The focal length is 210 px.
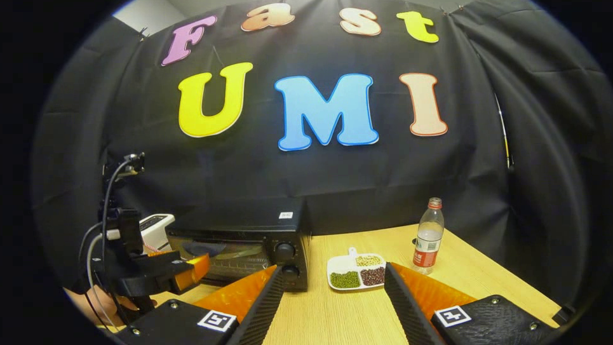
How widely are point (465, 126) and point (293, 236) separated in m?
0.794

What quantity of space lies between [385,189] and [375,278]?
35.9 centimetres

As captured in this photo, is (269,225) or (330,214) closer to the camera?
(269,225)

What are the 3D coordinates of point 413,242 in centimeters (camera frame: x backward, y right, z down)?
(-55.2, 34.2, 25.4)

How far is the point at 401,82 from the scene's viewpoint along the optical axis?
624 mm

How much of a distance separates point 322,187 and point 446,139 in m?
0.515

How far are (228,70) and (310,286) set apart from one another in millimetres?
839

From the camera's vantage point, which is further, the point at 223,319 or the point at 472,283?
the point at 472,283

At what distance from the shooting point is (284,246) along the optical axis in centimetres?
37.7

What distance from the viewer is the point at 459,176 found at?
632 millimetres

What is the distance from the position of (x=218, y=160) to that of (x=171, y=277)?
0.522 meters

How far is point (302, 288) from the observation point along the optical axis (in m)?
0.410

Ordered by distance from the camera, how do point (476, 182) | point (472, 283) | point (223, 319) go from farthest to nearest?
point (476, 182) > point (472, 283) > point (223, 319)

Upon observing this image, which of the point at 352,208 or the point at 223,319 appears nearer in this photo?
the point at 223,319

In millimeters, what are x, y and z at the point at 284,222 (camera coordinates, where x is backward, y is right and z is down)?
(-428, -48, 121)

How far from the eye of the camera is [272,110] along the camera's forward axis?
0.649 m

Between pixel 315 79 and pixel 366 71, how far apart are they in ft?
0.618

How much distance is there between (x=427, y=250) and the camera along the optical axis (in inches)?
14.39

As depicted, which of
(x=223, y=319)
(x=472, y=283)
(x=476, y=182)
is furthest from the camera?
(x=476, y=182)

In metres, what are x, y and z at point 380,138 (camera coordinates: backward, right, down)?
(-0.643, 0.245, -0.131)

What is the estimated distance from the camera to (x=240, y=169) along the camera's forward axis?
0.673 m

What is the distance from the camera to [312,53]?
2.064 feet

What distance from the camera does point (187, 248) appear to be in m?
0.390
